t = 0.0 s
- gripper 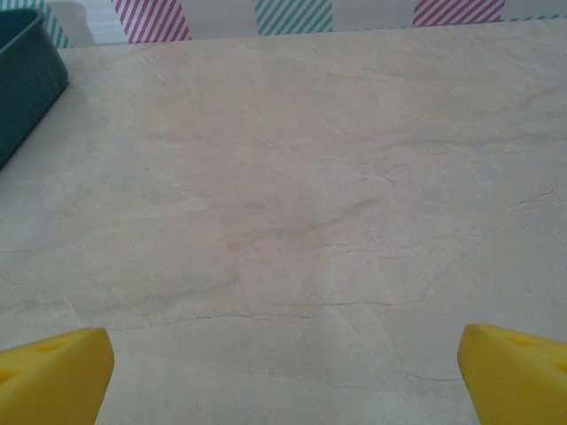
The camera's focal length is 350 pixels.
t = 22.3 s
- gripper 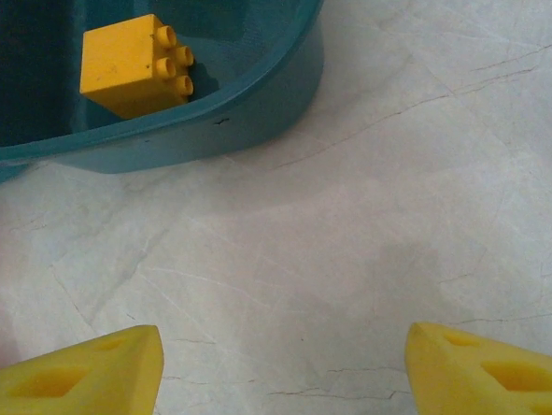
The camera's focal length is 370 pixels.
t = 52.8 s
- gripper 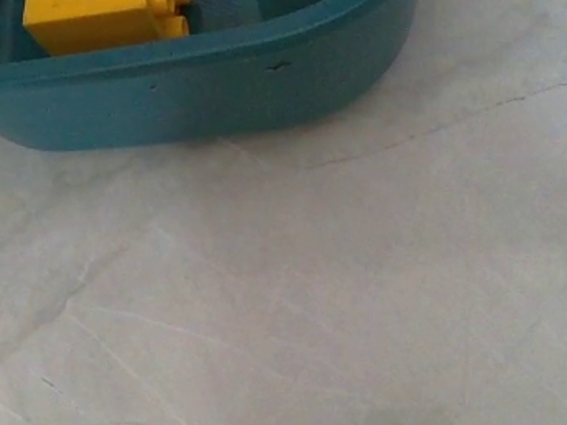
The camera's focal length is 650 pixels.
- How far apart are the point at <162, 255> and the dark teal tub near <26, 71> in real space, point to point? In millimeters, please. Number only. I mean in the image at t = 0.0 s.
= 238
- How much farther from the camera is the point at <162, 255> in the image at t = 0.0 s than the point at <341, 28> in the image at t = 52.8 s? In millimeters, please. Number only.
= 72
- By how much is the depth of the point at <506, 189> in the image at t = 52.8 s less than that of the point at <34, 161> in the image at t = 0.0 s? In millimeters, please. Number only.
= 107
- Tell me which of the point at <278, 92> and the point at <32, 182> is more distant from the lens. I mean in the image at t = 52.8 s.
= point at <32, 182>
